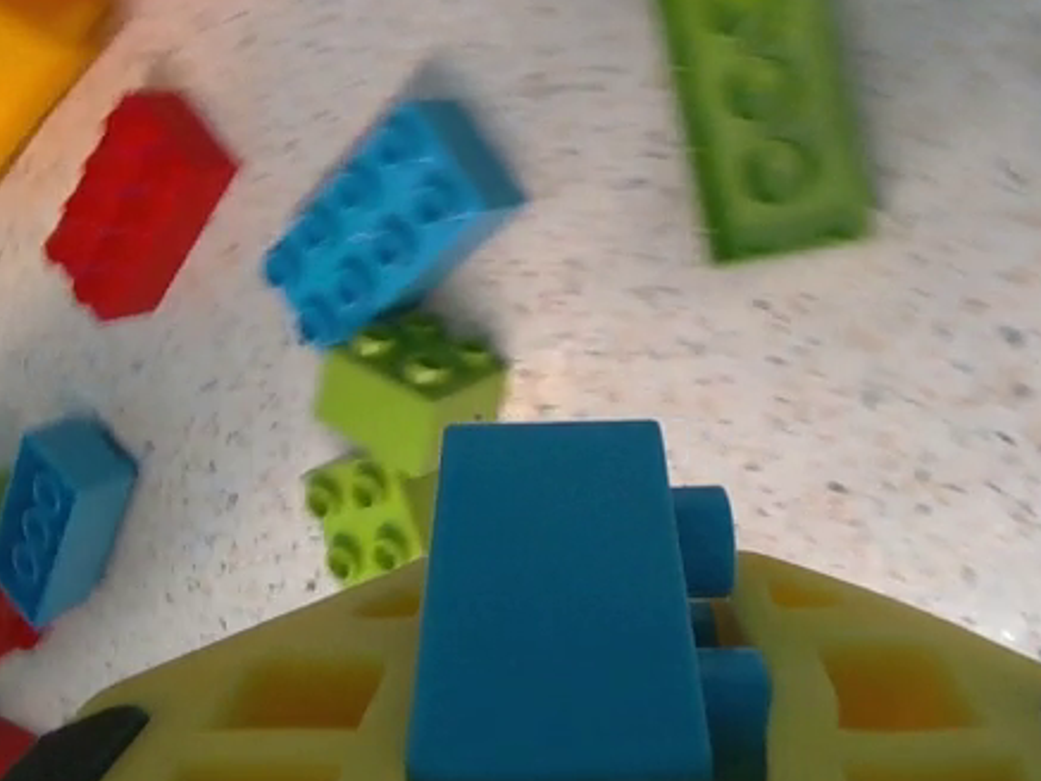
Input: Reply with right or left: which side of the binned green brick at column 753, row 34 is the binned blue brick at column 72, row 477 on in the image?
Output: left
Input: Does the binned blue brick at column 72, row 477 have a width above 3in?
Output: no
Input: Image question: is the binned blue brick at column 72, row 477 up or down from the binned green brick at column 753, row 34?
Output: down
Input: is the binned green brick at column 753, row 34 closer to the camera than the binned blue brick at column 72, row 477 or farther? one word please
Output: closer
